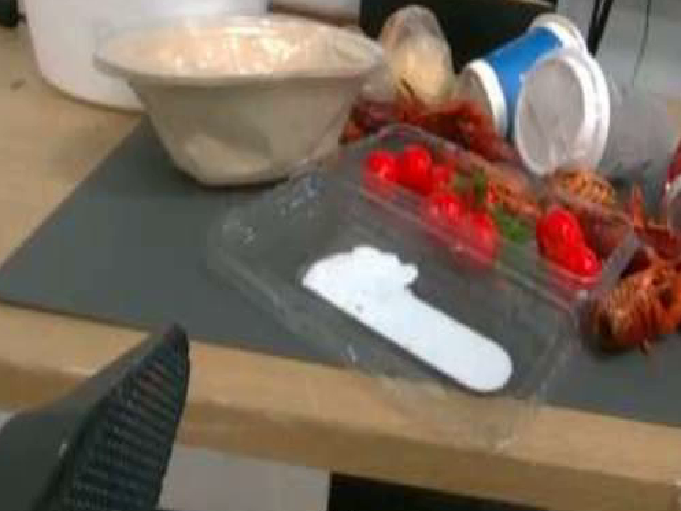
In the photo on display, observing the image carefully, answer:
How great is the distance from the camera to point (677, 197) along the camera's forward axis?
18.20 inches

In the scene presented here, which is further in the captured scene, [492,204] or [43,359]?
[492,204]

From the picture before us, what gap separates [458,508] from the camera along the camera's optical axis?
125.6cm

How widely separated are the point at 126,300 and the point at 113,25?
23.3 cm

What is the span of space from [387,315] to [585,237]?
0.163 m

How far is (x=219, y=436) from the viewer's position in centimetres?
31.5

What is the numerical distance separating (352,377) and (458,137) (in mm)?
270

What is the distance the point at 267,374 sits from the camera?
1.073 ft

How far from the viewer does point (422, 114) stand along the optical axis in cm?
58.4

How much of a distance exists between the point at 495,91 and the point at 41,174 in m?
0.355

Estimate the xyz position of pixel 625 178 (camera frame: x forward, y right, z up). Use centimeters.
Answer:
(55.1, 24.4, 4.9)

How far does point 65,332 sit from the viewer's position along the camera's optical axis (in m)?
0.335

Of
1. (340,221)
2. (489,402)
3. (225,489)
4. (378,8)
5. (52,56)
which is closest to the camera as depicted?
(489,402)

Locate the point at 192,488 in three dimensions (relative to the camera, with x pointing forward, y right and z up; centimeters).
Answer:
(120.2, -25.7, -30.8)

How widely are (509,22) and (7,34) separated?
52.5 cm

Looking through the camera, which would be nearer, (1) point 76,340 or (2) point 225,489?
(1) point 76,340

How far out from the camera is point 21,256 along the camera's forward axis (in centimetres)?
37.7

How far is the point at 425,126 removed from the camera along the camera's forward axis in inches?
22.38

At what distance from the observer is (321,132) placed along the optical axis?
474 mm

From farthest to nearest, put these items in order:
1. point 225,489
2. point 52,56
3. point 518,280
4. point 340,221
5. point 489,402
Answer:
point 225,489 → point 52,56 → point 340,221 → point 518,280 → point 489,402

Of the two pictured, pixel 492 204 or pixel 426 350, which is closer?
pixel 426 350

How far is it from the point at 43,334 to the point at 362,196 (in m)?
0.193

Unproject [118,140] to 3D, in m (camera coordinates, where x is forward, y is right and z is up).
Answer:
(0.516, -0.164, 0.064)
